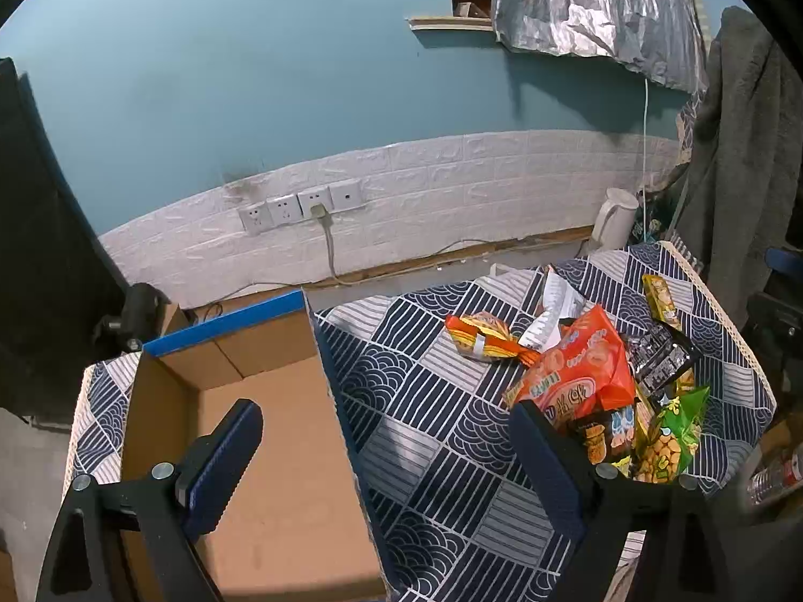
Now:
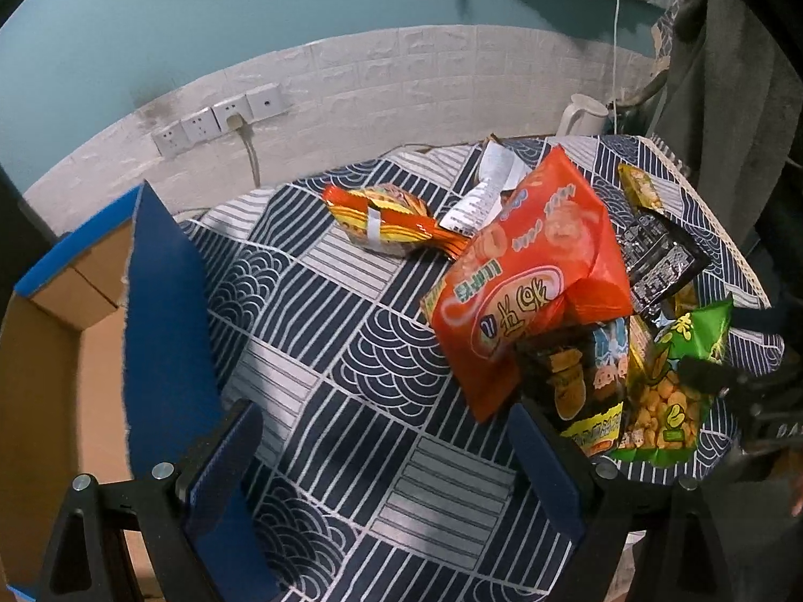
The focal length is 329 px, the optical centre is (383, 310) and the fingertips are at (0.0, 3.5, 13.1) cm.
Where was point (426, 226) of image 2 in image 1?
[514, 348]
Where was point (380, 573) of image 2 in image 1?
[477, 571]
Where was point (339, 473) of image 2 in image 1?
[454, 506]
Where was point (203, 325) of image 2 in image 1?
[341, 403]
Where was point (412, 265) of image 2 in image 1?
[495, 368]
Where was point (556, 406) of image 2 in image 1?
[588, 457]
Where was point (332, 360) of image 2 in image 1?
[448, 433]
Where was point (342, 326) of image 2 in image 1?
[453, 410]
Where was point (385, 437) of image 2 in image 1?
[482, 482]
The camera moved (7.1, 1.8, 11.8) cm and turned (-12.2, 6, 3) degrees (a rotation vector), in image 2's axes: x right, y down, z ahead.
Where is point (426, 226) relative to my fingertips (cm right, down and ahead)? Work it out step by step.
Same point in image 1: (514, 348)
Lens distortion: too large to triangulate
Depth by eye ≈ 21.3 cm
Right of the camera ≈ 2.9 cm
Down from the camera ≈ -5.6 cm
From the fingertips = (right, down, depth) − fingertips = (2.9, -5.6, 21.3) − (0.0, 3.5, 13.1) = (2.9, -9.1, 8.2) cm
Would the fingertips close on that exact spot? no
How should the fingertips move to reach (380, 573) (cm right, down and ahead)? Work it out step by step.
Same point in image 1: (477, 571)
Lens distortion: too large to triangulate
Depth by eye ≈ 15.0 cm
Right of the camera ≈ -0.2 cm
Down from the camera ≈ 15.8 cm
From the fingertips = (right, down, depth) − fingertips = (-0.2, 15.8, 15.0) − (0.0, 3.5, 13.1) = (-0.2, 12.3, 1.9) cm
Would the fingertips close on that exact spot? no
